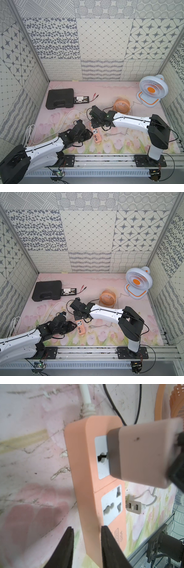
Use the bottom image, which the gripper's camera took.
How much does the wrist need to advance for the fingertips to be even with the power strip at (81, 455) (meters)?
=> 0.020 m forward.
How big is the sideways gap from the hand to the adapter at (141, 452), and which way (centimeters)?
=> About 3.5 cm to the right, I think.
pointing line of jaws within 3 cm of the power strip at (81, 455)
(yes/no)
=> no
